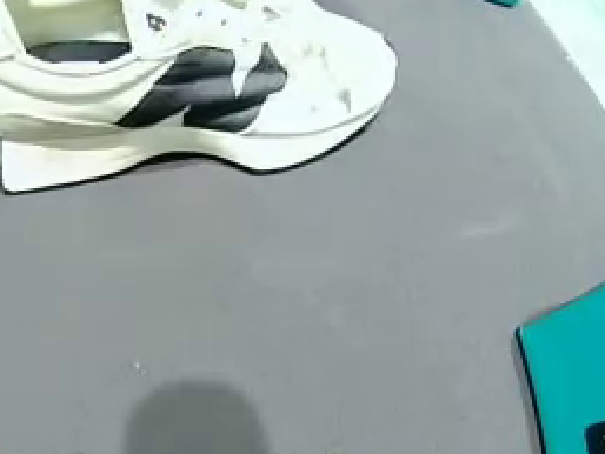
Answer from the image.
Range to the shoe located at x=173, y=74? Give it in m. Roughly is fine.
Roughly 0.24 metres.

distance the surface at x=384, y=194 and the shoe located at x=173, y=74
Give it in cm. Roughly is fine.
Roughly 17 centimetres in a straight line.

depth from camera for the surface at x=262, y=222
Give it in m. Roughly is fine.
About 0.30 metres.

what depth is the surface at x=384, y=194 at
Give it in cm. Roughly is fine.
The surface at x=384, y=194 sits about 35 centimetres away.

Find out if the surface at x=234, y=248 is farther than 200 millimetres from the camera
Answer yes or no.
Yes.

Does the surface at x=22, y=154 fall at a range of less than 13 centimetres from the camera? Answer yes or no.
No.

